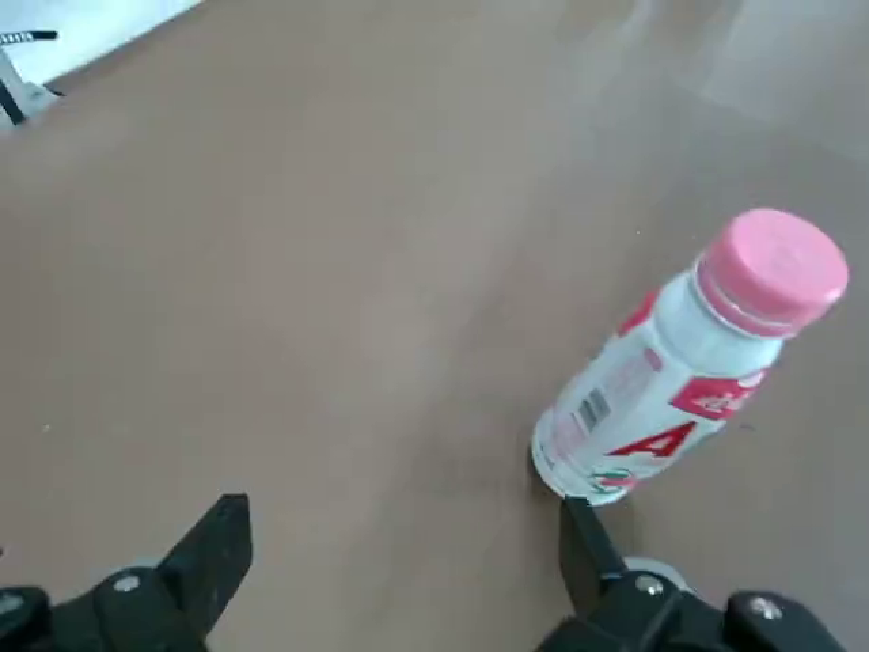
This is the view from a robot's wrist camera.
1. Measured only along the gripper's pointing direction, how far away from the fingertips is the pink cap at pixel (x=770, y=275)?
about 0.7 in
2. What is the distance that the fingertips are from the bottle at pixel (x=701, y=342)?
about 4.6 in
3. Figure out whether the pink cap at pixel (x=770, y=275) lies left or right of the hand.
right
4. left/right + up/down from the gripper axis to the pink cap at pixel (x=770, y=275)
right by 4.4 in, up by 2.7 in
